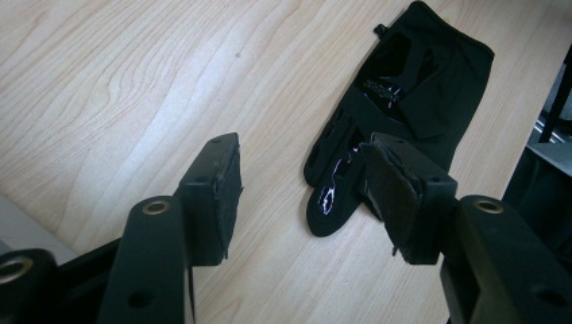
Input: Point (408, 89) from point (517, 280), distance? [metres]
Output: 0.194m
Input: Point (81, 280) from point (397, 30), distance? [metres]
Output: 0.267m
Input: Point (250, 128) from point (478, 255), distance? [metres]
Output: 0.169m
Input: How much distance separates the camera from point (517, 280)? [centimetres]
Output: 5.1cm
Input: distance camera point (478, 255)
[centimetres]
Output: 6.0cm
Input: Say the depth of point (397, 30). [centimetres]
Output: 24.6cm
